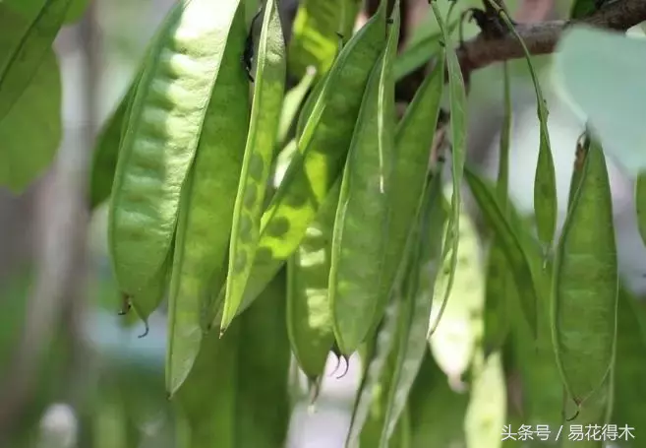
Which sits further from the lens, the spot at pixel <245, 335> or the spot at pixel <307, 198>?

the spot at pixel <245, 335>

Please estimate how far the flat legume pod @ <365, 207> lies from the spot at pixel <307, 198>.

about 1.9 centimeters

Tell me how far into the scene the flat legume pod @ <365, 207> sits, measured from the camera.

about 36.7 centimeters

Distance from the spot at pixel <222, 231> to the spot at pixel <301, 340>?

about 4.5 centimeters

Distance from camera to the spot at pixel <222, 231>: does it exceed 70 centimeters? Reply YES or NO.

NO

What's the range from the camera to the spot at pixel <301, 340>?

about 39.7 centimeters

